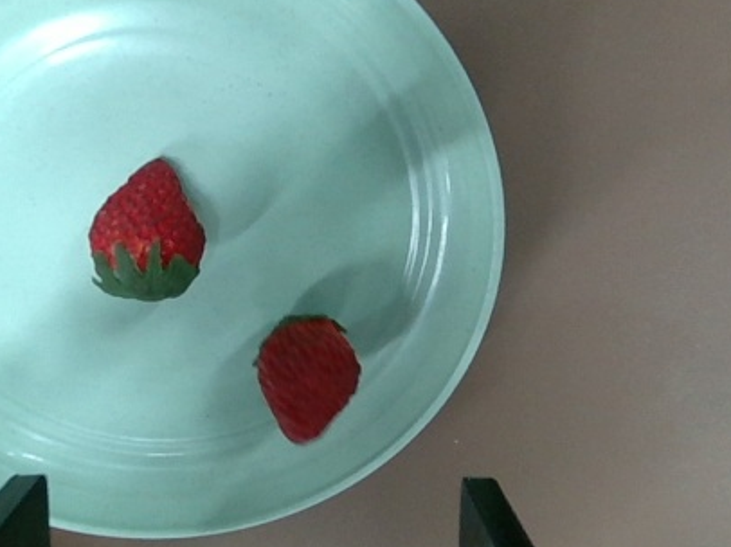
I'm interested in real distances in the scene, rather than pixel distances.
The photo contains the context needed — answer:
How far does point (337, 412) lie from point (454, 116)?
93 mm

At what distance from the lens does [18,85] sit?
18.0cm

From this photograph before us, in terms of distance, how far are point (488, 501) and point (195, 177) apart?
0.118 meters

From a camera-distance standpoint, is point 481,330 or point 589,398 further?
point 589,398

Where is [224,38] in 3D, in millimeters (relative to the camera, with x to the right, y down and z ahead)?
(-38, -64, 183)

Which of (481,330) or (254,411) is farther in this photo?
(254,411)

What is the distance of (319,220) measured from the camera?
210 mm

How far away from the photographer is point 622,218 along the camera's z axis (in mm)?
232

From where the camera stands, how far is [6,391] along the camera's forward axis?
21.6 centimetres

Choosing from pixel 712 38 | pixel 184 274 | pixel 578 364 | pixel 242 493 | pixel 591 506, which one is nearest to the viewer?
pixel 184 274

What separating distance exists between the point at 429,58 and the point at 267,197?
0.202 ft

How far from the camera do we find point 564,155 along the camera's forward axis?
21.9 cm

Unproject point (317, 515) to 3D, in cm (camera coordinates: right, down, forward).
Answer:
(-1.9, 9.2, 27.1)

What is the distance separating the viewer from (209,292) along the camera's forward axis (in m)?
0.215

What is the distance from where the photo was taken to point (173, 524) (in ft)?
0.759

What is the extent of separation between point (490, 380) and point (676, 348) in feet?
0.220

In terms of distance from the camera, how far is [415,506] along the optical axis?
27.5 centimetres

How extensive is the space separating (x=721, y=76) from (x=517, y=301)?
92mm

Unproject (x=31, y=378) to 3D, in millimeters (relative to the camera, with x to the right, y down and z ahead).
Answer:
(-108, 34, 218)

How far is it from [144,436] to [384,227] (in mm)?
107

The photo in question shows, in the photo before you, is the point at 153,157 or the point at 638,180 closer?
the point at 153,157

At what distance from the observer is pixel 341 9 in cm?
17.8

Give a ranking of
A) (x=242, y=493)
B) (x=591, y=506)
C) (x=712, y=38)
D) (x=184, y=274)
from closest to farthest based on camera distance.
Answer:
(x=184, y=274), (x=712, y=38), (x=242, y=493), (x=591, y=506)
